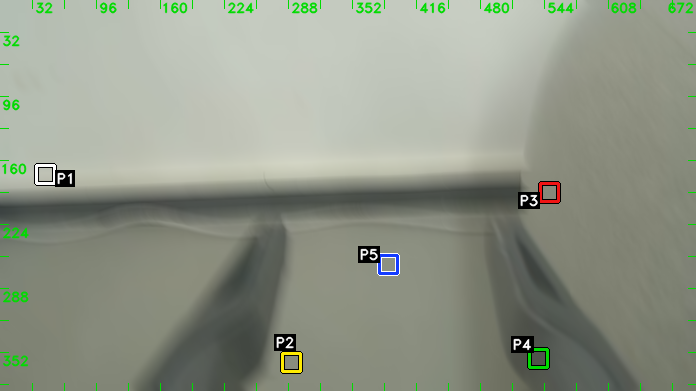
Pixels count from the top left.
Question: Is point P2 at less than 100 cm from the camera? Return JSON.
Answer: {"value": true}

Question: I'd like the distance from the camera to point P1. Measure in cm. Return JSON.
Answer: {"value_cm": 70.3}

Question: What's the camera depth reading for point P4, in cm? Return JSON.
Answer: {"value_cm": 8.0}

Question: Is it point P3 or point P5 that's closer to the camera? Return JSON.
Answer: {"value": "point P3"}

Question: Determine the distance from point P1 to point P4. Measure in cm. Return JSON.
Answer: {"value_cm": 76.9}

